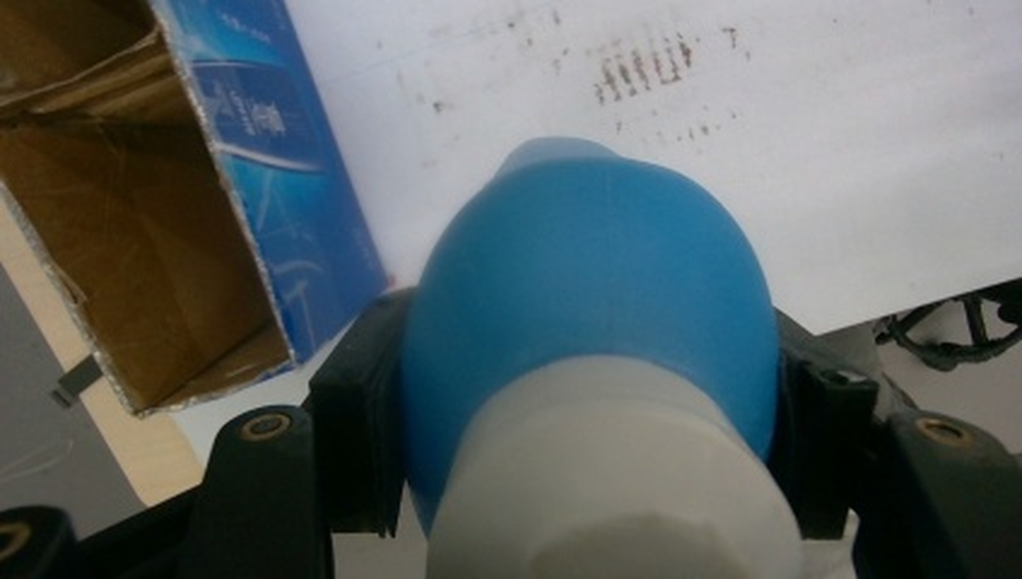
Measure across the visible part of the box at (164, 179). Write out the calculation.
True size ≈ 17.5 cm
Edges: (25, 231), (323, 120)
Size in the image = √((323 - 25)² + (231 - 120)²) = 318 px
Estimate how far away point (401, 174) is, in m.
0.39
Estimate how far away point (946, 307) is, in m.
1.01
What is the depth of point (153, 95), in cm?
27.9
